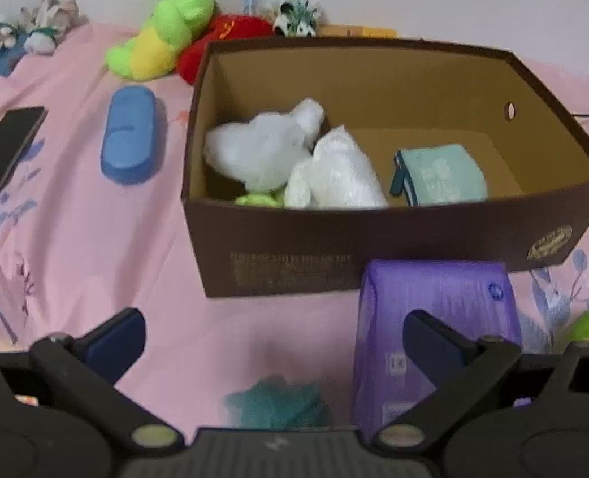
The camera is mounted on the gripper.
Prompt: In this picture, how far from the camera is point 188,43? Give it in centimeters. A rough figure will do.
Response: 50 centimeters.

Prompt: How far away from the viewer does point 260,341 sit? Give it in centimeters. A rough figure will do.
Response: 29 centimeters.

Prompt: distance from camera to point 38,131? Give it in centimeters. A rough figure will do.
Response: 45 centimeters.

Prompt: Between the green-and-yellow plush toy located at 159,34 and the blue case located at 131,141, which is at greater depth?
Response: The green-and-yellow plush toy.

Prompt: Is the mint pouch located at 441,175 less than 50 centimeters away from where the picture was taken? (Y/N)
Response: Y.

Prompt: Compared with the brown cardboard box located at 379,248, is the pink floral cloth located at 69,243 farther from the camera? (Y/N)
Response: Y.

